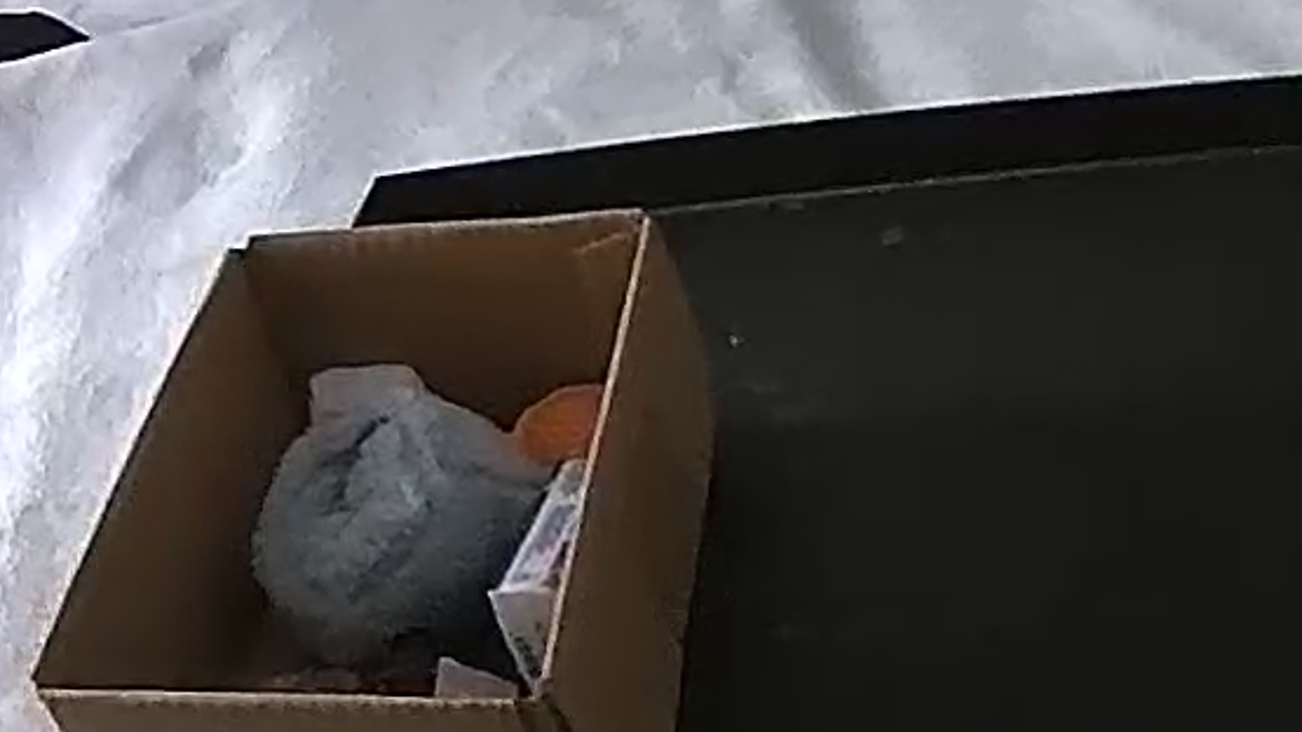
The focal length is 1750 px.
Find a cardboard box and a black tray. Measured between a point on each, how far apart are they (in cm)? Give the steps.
Cardboard box: at (500, 315), depth ≈ 58.0 cm
Black tray: at (1087, 526), depth ≈ 55.0 cm
Gap in the image plane ≈ 20.3 cm
Depth gap = 58.0 − 55.0 = 3.0 cm
Straight-line distance = √(gap in the image plane² + depth gap²) = √(20.3² + 3.0²) = 20.5 cm
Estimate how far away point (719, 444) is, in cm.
60.6
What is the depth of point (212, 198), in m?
0.80
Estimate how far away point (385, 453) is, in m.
0.52
